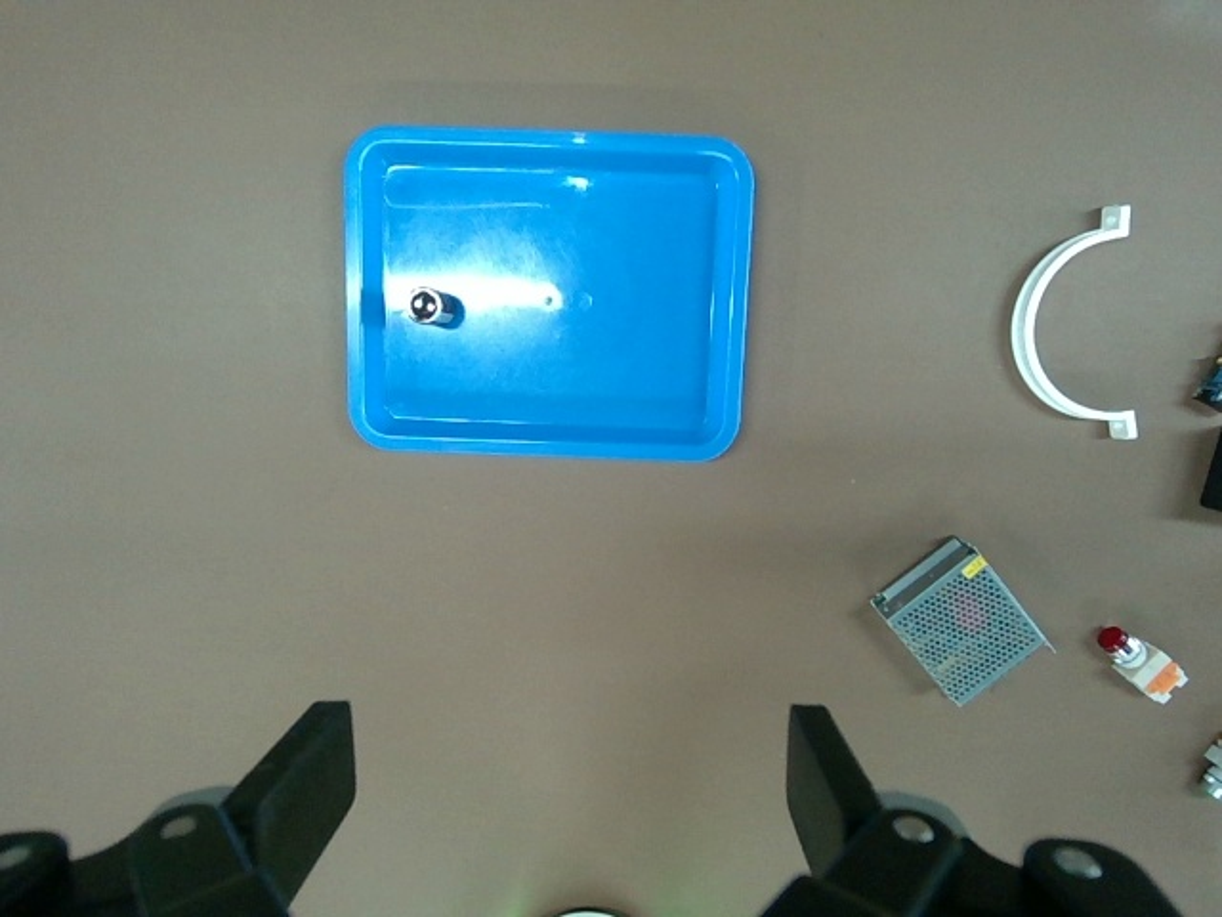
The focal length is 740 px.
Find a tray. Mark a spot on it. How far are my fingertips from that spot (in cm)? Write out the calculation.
Where the fingertips would meet: at (570, 746), depth ≈ 16.4 cm
Tray: at (587, 256), depth ≈ 63.6 cm
Ahead = object depth - fingertip depth = 63.6 - 16.4 = 47.2 cm
Right of the fingertips ≈ -1.6 cm
Down from the fingertips ≈ -24.3 cm
Distance = √(ahead² + right² + down²) = √(47.2² + (-1.6)² + (-24.3)²) = 53.1 cm
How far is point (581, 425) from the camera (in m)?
0.659
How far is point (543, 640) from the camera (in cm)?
69.1
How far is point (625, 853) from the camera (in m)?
0.727
